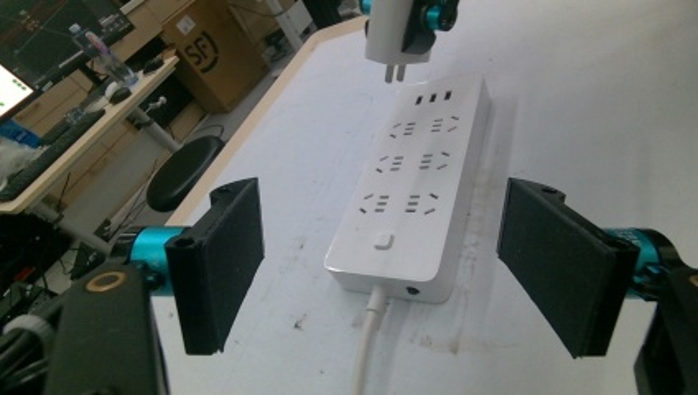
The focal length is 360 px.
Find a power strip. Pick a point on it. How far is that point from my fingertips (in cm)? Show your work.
Where the fingertips would meet: at (379, 221), depth ≈ 11.4 cm
Power strip: at (395, 247), depth ≈ 24.1 cm
Forward = object depth - fingertip depth = 24.1 - 11.4 = 12.7 cm
Right of the fingertips ≈ 2.2 cm
Down from the fingertips ≈ 2.6 cm
Distance = √(forward² + right² + down²) = √(12.7² + 2.2² + 2.6²) = 13.1 cm
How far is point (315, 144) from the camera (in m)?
0.433
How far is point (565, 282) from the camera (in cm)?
7.9
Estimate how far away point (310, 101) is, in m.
0.518
